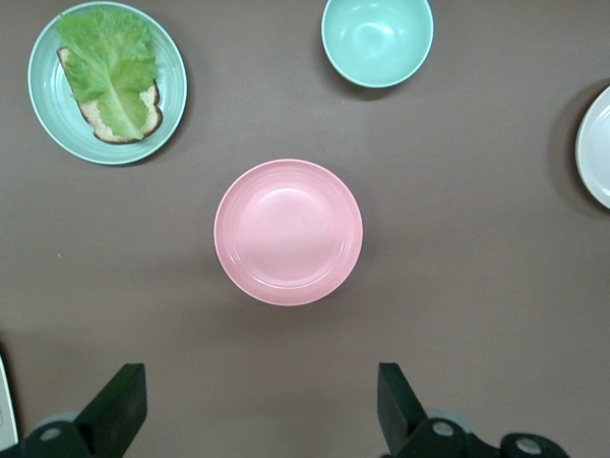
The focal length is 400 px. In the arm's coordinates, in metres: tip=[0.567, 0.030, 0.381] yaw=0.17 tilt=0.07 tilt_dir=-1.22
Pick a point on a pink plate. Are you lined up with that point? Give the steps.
Pink plate: pixel (288, 221)
Spot straight below the gripper: (277, 225)
Offset right in the image ≈ 0.015 m
Offset up in the image ≈ 0.006 m
Image right, in the arm's axes = (cos(yaw), sin(yaw)) = (cos(0.17), sin(0.17)) = (0.986, 0.169)
Image up, in the arm's axes = (-sin(yaw), cos(yaw)) = (-0.169, 0.986)
Move = offset right * image right + offset up * image up = 0.015 * (0.986, 0.169) + 0.006 * (-0.169, 0.986) = (0.014, 0.008) m
Target = tip + move = (0.567, 0.030) + (0.014, 0.008) = (0.581, 0.038) m
Length of the move = sqrt(0.014^2 + 0.008^2) = 0.016 m
Lined up (within 0.02 m)? 0.016 < 0.02, so yes
